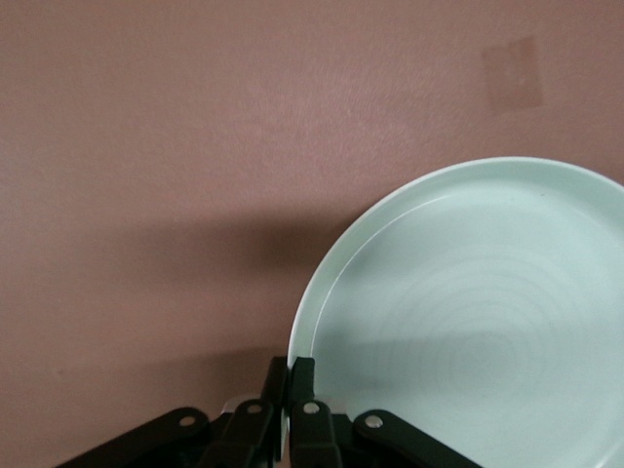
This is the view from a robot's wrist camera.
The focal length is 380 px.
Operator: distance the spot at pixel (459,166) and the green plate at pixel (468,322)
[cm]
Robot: 7cm or so.
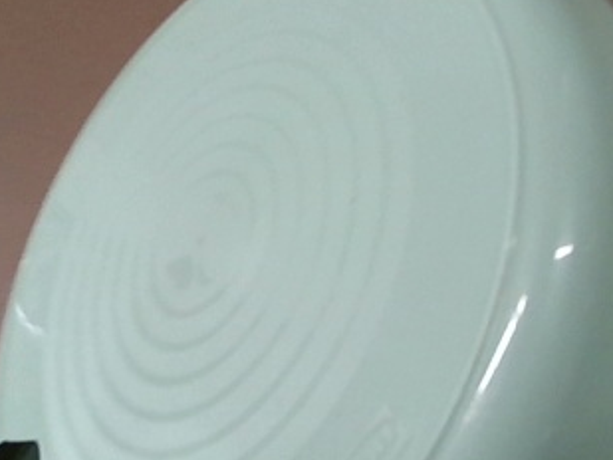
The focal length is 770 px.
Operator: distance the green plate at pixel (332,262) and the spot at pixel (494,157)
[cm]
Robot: 3cm or so.
